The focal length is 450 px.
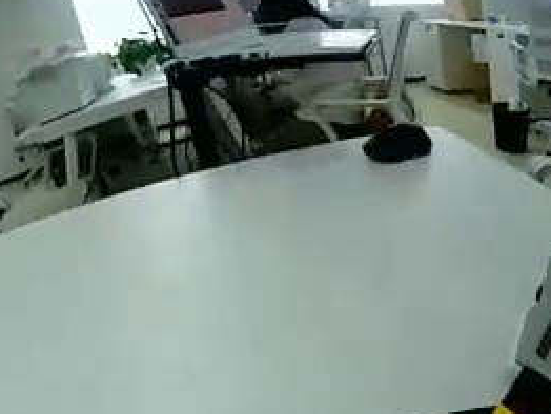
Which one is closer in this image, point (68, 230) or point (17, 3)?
point (68, 230)

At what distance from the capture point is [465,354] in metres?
0.24

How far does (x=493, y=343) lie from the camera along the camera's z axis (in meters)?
0.24

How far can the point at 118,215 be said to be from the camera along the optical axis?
0.52 meters

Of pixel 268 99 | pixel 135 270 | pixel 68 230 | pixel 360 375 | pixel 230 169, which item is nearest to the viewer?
pixel 360 375

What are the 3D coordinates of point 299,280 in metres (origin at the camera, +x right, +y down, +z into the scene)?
(0.018, 0.054, 0.330)

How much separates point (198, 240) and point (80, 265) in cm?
12.6

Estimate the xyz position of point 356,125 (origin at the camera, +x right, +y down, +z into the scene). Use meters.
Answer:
(0.335, -0.345, 1.795)

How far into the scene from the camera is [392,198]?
432 millimetres

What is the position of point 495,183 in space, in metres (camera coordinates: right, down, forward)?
(0.235, -0.037, 0.437)

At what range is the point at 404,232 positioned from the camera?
0.37m

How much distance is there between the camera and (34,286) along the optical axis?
39.7cm

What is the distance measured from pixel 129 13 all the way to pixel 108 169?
2.16 m

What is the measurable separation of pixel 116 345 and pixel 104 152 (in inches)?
89.74

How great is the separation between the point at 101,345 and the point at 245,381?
0.389 ft

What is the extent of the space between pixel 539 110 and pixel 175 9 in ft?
9.41

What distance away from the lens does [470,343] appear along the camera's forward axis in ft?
0.80

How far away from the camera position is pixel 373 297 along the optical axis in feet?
0.97

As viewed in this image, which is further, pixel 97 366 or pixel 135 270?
pixel 135 270

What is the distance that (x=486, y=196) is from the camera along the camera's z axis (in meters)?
0.41

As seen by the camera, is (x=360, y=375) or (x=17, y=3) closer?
(x=360, y=375)

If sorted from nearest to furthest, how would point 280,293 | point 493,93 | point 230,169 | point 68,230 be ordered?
point 280,293 → point 68,230 → point 230,169 → point 493,93

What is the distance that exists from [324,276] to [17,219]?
316.3cm
